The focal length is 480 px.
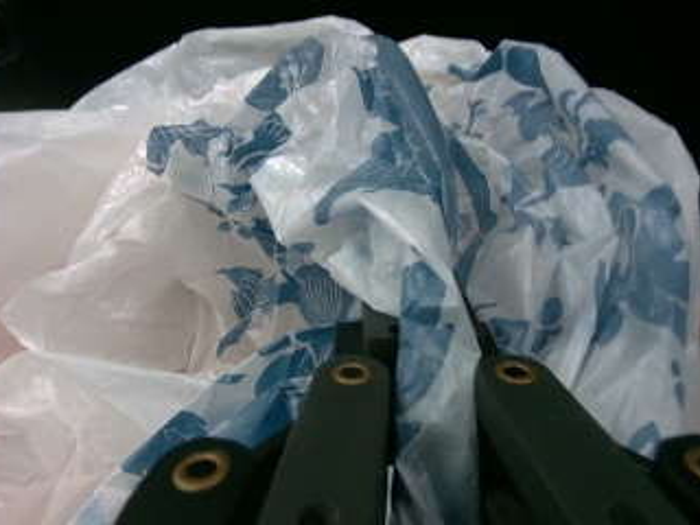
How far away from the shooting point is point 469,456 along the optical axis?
72 mm

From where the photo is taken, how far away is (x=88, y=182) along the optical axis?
0.232 meters

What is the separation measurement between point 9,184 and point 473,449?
0.228 metres

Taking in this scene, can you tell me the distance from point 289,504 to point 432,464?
1.14 inches

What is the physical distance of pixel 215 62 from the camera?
299 mm

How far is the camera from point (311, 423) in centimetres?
6.2

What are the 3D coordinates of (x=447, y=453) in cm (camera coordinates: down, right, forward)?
(2.9, 1.5, 7.1)

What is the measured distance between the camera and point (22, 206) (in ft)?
0.710

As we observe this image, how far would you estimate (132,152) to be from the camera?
0.241 metres

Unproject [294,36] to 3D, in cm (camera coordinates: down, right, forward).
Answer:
(-13.6, -3.3, 28.6)

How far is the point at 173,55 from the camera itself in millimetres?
300

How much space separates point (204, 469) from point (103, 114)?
23.3cm

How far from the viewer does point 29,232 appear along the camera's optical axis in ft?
0.721

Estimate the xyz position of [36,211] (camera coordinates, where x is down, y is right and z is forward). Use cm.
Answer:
(-2.3, -14.3, 22.0)

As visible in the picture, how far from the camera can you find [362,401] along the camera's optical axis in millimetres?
66
